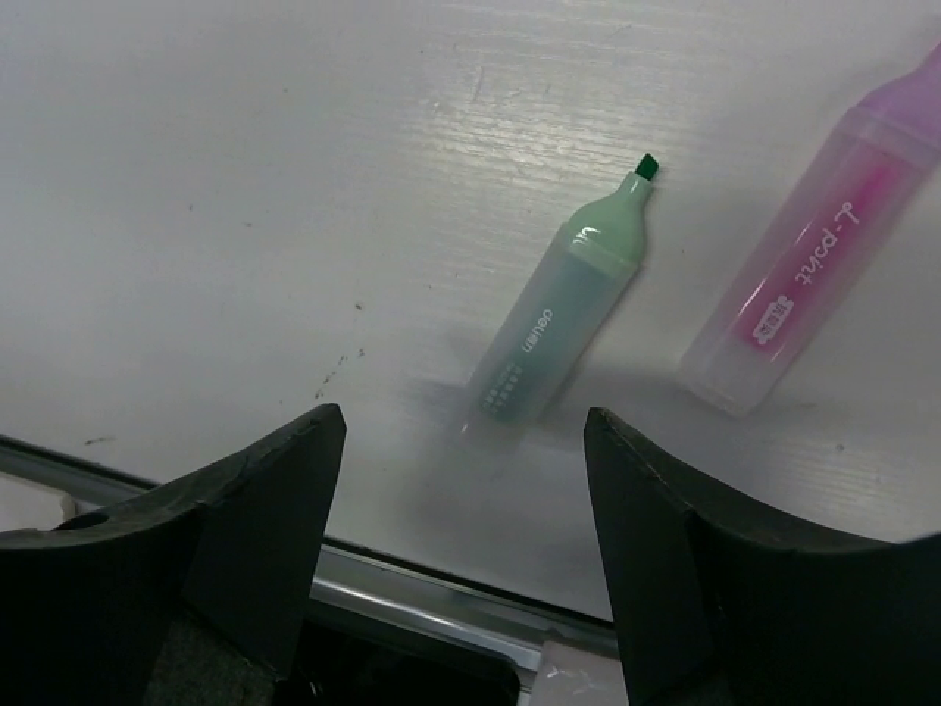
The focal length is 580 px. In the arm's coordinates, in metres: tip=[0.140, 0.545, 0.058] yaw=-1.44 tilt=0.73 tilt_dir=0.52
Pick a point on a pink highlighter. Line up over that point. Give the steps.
Pink highlighter: pixel (879, 153)
Where the gripper would land: (502, 387)
Offset right in the image ≈ 0.093 m
Offset up in the image ≈ 0.066 m
Image right, in the arm's axes = (cos(yaw), sin(yaw)) = (cos(-1.44), sin(-1.44)) = (0.130, -0.991)
Image up, in the arm's axes = (-sin(yaw), cos(yaw)) = (0.991, 0.130)
Move = offset right × image right + offset up × image up = 0.093 × (0.130, -0.991) + 0.066 × (0.991, 0.130) = (0.077, -0.084) m
New position = tip + move = (0.140, 0.545) + (0.077, -0.084) = (0.217, 0.461) m
Length of the move = √(0.077² + (-0.084)²) = 0.114 m
Lined up before the move (within 0.02 m)? 0.114 ≥ 0.02, so no
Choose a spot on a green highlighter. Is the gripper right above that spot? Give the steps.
Green highlighter: pixel (593, 258)
Where the gripper would land: (502, 387)
Offset right in the image ≈ 0.027 m
Offset up in the image ≈ 0.041 m
Image right, in the arm's axes = (cos(yaw), sin(yaw)) = (cos(-1.44), sin(-1.44)) = (0.130, -0.991)
Image up, in the arm's axes = (-sin(yaw), cos(yaw)) = (0.991, 0.130)
Move = offset right × image right + offset up × image up = 0.027 × (0.130, -0.991) + 0.041 × (0.991, 0.130) = (0.044, -0.021) m
New position = tip + move = (0.140, 0.545) + (0.044, -0.021) = (0.184, 0.524) m
Length of the move = √(0.044² + (-0.021)²) = 0.049 m
Lined up (within 0.02 m)? 0.049 ≥ 0.02, so no
